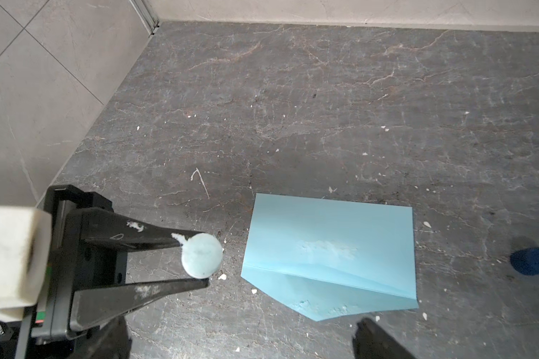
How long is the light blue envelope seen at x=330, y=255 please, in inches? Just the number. 8.7
